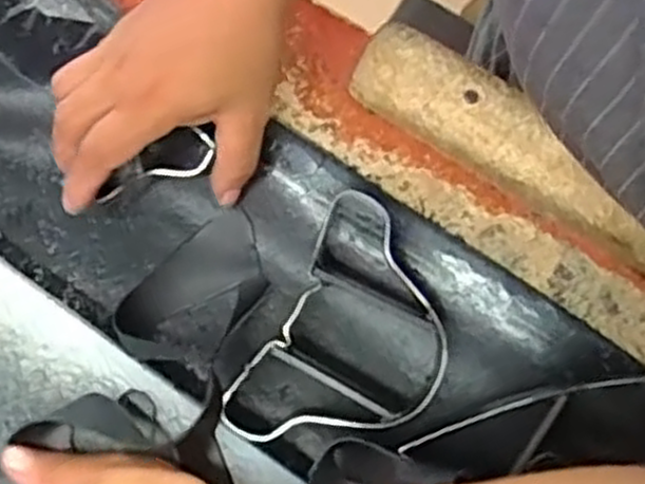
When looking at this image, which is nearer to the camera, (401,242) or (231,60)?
(231,60)

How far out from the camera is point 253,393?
0.455 meters

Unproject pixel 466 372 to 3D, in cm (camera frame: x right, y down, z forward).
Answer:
(7.5, 6.8, 44.2)

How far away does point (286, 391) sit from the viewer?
45.2cm

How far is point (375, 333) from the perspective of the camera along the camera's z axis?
457 mm

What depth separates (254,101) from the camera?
16.23 inches

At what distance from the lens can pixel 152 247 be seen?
467mm

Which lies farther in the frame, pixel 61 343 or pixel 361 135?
pixel 361 135

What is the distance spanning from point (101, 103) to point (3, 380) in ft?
0.476

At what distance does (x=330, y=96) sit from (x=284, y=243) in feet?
0.282

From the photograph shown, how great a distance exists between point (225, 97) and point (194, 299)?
0.118 m

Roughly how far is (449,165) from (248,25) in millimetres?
135

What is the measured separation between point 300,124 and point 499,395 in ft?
0.593

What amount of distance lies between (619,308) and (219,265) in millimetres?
214

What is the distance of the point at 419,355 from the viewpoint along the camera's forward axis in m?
0.452

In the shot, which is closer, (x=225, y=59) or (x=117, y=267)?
(x=225, y=59)

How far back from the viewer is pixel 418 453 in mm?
409

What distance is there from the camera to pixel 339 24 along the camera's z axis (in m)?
0.476

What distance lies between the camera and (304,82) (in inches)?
18.55

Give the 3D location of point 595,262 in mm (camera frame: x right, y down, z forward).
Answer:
(144, 11, 448)

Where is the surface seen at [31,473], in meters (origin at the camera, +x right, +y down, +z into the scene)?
(-0.134, 0.106, 0.387)
